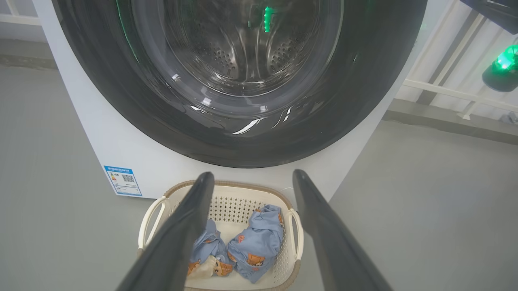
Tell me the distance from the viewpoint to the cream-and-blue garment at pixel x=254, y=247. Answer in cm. 40.4 centimeters
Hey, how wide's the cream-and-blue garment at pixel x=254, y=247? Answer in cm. 8.4 centimeters
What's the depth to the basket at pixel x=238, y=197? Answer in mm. 488 millimeters
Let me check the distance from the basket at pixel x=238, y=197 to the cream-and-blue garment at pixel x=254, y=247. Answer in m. 0.122 meters
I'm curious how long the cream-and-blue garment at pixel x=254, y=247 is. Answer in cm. 15.0 centimeters
